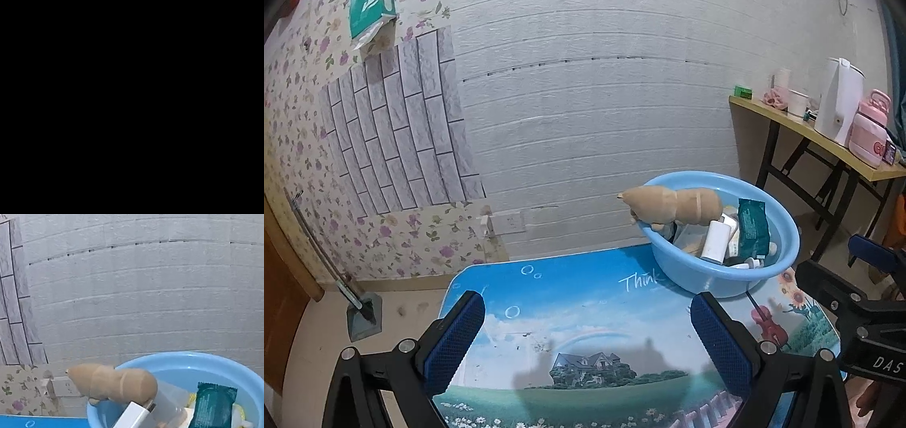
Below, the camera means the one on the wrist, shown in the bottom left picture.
Is the plush toy at (114, 384) located more distant from the camera compared to the surface at (40, 241)? Reply YES or NO.
NO
What is the depth value of the surface at (84, 271)? Tell me briefly.
Close to 75.1cm.
For this image, is the surface at (147, 336) less than 200cm away from the camera? Reply YES or NO.
YES
Is the gap between the camera and the surface at (56, 241) smaller than 30cm? Reply YES or NO.
NO
Measure how far the plush toy at (114, 384) and the surface at (84, 271) are from each other. Tell me briefly.
It's about 56.9cm.
camera to the surface at (110, 215) distance pls
Tell me briefly.
Maybe 68.5cm.
Camera distance of the surface at (15, 248)? Tell me briefly.
Approximately 74.1cm.
What's the depth to the surface at (90, 258)? Tell me briefly.
Somewhere near 73.7cm.
